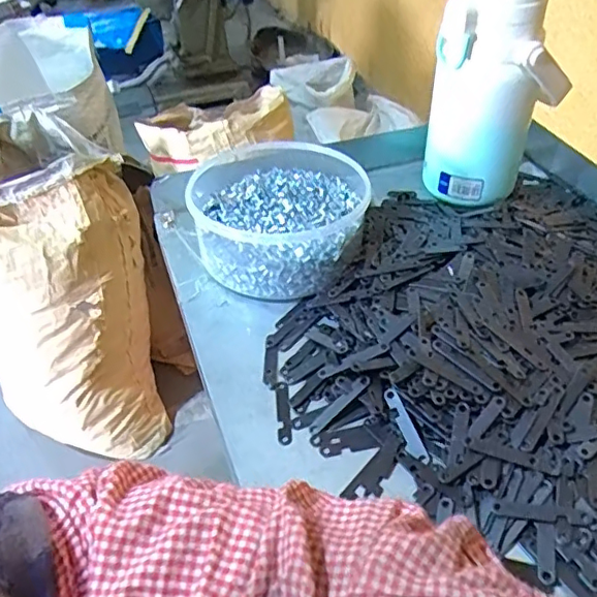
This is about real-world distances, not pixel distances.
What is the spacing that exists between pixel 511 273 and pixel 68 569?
360 millimetres

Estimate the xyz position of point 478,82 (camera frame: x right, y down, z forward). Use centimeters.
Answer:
(15.5, -18.5, 52.1)

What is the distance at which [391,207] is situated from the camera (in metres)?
0.601

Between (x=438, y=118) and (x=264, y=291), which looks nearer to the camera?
(x=264, y=291)

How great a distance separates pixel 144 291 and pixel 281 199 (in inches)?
34.09

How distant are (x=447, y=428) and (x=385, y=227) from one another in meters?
0.232

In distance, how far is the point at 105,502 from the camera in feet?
0.890

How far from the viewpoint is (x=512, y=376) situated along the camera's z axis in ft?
1.272

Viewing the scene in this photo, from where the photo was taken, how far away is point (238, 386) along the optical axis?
0.426m

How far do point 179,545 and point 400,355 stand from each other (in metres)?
0.203

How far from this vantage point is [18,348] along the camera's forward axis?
1286mm

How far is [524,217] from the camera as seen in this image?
534 millimetres

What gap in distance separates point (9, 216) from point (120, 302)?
10.20 inches

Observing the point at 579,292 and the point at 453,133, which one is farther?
the point at 453,133

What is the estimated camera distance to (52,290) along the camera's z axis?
111.9 centimetres

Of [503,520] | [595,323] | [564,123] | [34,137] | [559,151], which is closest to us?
[503,520]

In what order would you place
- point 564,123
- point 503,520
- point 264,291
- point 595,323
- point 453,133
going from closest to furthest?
point 503,520 → point 595,323 → point 264,291 → point 453,133 → point 564,123

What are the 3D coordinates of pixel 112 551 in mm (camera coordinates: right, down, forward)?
(-78, 106, 255)

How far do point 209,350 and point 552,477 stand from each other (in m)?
0.246

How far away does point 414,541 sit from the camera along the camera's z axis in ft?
0.801

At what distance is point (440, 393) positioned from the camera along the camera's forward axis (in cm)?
38.3

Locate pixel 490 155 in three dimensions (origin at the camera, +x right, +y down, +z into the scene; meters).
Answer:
(0.176, -0.132, 0.560)

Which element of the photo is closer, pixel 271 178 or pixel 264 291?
pixel 264 291
